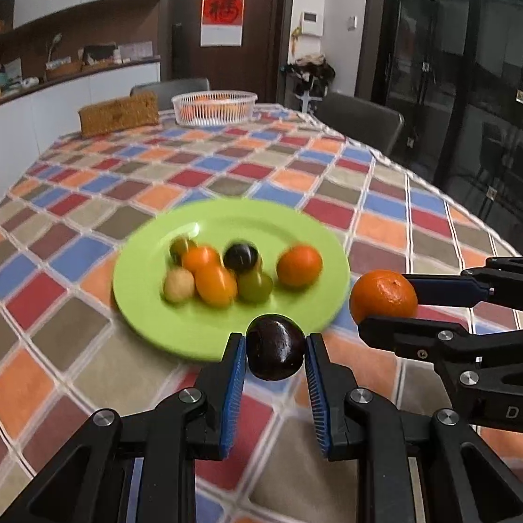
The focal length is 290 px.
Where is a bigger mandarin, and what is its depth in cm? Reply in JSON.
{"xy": [300, 266], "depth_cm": 24.2}
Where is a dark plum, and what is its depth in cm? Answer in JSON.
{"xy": [276, 347], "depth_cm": 11.3}
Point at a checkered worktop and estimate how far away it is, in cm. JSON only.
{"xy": [43, 372], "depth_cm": 17.0}
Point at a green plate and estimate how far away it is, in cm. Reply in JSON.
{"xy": [147, 297], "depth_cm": 22.6}
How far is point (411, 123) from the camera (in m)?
1.477
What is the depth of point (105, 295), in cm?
24.0
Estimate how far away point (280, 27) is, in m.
1.697
